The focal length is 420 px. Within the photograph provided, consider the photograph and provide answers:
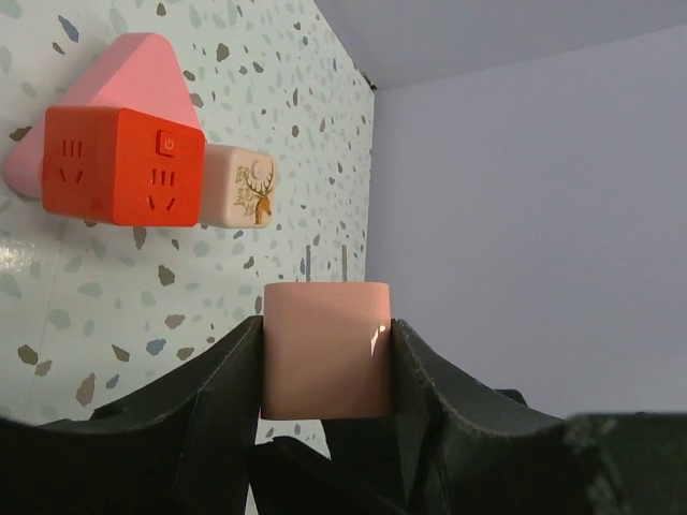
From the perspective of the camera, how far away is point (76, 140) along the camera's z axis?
21.3cm

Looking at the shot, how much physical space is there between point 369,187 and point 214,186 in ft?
1.75

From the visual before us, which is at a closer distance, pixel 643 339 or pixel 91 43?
pixel 91 43

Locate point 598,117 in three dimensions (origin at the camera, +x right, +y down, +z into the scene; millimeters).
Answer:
(396, -229, 661)

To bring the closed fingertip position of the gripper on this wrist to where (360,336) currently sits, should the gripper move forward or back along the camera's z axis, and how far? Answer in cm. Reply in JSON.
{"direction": "back", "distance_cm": 1.9}

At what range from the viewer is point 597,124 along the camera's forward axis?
660 millimetres

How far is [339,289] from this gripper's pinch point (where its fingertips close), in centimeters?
2.3

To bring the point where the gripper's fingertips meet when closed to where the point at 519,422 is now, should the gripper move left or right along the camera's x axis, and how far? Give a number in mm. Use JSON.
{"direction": "right", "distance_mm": 35}

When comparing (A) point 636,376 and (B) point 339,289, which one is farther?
(A) point 636,376

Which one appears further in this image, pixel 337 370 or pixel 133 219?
pixel 133 219

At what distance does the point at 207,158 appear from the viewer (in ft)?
0.93

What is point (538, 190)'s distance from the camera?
0.68m

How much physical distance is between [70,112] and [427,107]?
26.77 inches

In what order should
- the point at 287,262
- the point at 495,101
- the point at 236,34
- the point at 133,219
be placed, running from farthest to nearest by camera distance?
1. the point at 495,101
2. the point at 287,262
3. the point at 236,34
4. the point at 133,219

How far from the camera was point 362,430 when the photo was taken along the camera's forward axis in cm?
19.8

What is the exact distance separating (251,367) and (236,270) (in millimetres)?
317

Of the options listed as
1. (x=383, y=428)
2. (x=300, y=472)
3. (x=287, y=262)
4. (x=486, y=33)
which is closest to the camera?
(x=300, y=472)

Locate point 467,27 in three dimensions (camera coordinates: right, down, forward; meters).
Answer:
(0.185, -0.370, 0.656)

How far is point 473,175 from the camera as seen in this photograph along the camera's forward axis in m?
0.72

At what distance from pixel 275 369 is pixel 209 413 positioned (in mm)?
43

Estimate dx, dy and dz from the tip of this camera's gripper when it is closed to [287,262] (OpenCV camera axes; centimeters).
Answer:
(-6.8, -2.3, 36.0)

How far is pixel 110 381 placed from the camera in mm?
293

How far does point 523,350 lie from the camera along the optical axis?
0.64 meters

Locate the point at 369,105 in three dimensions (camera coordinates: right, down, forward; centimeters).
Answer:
(3.6, -28.8, 77.5)

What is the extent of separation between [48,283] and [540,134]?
70.4 cm

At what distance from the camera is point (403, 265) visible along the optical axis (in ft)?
2.42

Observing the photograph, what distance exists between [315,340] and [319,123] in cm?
51.5
